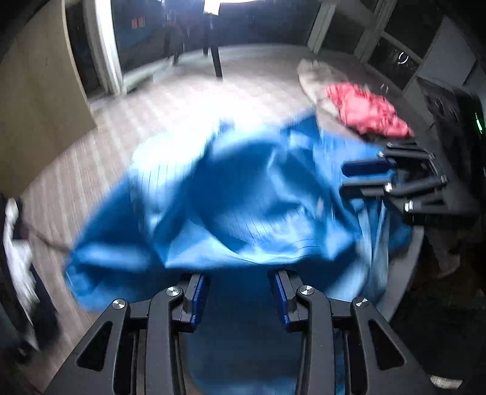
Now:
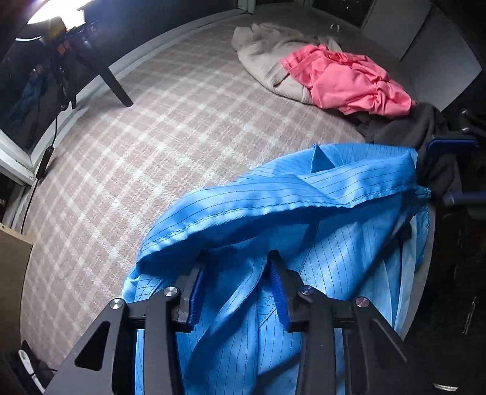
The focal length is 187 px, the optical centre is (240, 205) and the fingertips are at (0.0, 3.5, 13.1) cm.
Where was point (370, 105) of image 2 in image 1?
[377, 127]
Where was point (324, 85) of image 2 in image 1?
[349, 108]
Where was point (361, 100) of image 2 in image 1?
[371, 122]
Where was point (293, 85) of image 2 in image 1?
[330, 104]
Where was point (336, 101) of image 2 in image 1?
[355, 121]
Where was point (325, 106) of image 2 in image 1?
[348, 123]
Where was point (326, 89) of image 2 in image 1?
[350, 111]
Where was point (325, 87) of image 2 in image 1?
[350, 109]
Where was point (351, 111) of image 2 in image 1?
[365, 131]
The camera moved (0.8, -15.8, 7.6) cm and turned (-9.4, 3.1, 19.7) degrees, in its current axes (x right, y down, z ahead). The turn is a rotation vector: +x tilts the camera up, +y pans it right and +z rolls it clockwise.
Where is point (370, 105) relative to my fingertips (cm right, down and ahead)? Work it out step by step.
Match in image 1: (377, 127)
Lens distortion: too large to triangulate
Depth ≈ 19.1 cm
Right of the camera ≈ 18.7 cm
Down from the camera ≈ -14.2 cm
Offset = (right, down, depth) − fingertips = (18.7, -14.2, 19.1) − (0.0, 3.5, 13.1) = (18.7, -17.7, 6.0) cm
Between the fingers? no
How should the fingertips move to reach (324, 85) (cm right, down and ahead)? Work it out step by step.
Match in image 1: (349, 108)
Lens distortion: too large to triangulate
Depth ≈ 21.7 cm
Right of the camera ≈ 12.5 cm
Down from the camera ≈ -17.9 cm
Offset = (right, down, depth) − fingertips = (12.5, -17.9, 21.7) − (0.0, 3.5, 13.1) = (12.5, -21.4, 8.6) cm
Between the fingers? no
